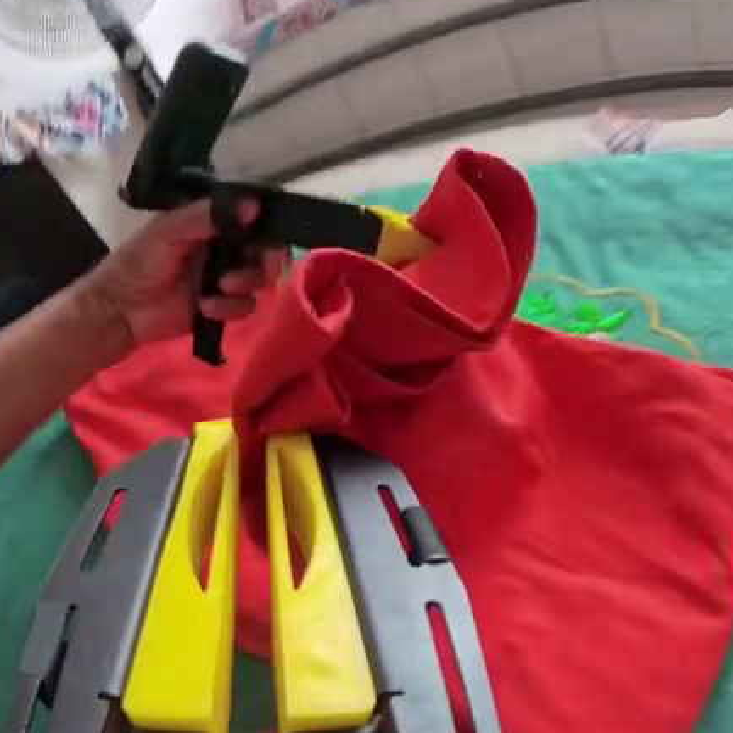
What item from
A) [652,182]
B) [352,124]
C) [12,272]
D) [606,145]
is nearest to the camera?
[652,182]

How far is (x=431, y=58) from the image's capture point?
63.05 inches

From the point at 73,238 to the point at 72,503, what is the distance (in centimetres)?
145.4

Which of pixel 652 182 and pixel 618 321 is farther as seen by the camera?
pixel 652 182

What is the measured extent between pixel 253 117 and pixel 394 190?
1409 millimetres

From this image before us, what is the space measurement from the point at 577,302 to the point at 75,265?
175.9 centimetres

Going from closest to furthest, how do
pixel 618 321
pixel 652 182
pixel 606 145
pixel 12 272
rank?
pixel 618 321 → pixel 652 182 → pixel 606 145 → pixel 12 272

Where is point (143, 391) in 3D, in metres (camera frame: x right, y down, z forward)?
(-0.310, 0.029, 0.615)

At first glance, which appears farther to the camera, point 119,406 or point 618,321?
point 119,406

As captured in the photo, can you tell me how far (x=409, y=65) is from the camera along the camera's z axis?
164.6 cm

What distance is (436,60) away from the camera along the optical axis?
5.258ft

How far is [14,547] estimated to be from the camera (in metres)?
0.525

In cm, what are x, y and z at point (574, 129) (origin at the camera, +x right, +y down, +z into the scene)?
(44.9, -49.5, 91.8)

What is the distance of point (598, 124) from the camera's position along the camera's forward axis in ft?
2.947

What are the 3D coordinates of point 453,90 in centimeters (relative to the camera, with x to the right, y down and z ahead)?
(36.5, -103.2, 167.2)

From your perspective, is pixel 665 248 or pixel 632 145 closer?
pixel 665 248

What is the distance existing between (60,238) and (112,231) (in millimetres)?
263

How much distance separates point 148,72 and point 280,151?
72.1cm

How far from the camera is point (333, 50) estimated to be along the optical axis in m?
1.670

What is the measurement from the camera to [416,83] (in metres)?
1.692

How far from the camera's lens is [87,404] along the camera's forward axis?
63.9 cm

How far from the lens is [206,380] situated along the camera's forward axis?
57.9cm

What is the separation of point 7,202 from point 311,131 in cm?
126.8
